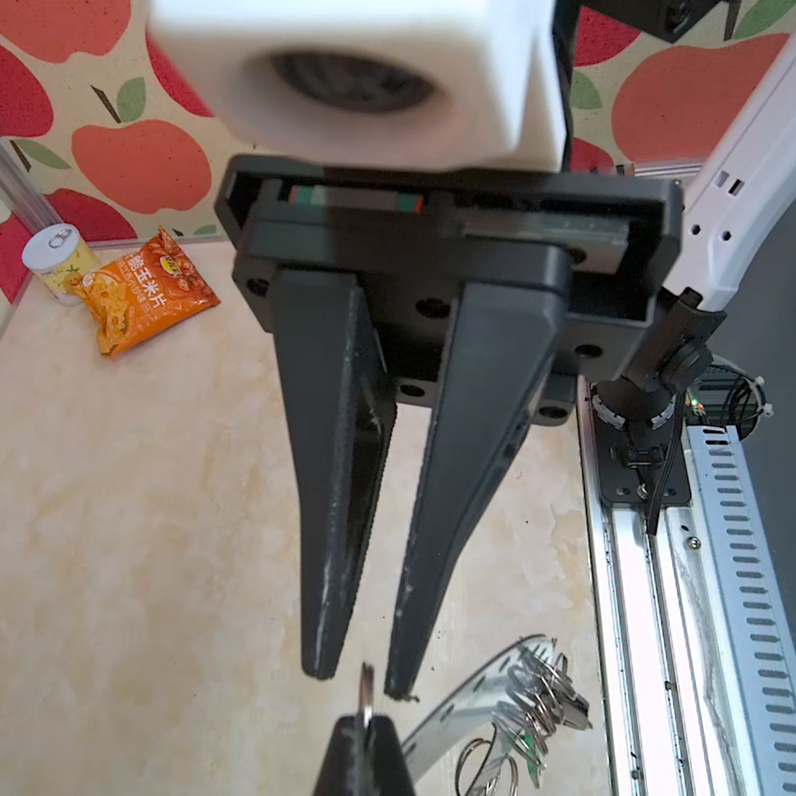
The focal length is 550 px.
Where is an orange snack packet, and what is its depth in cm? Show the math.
Position in the image: (147, 288)
Edges: (95, 318), (193, 264)
Size in the image = sqrt((193 - 95)**2 + (318 - 264)**2) = 112 px
Physical size ~ 13.0 cm
Depth = focal length * physical size / size in the image = 550 * 13.0 / 112 = 63.8 cm
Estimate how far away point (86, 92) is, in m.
0.663
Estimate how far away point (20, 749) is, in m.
0.464
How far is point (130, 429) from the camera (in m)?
0.609
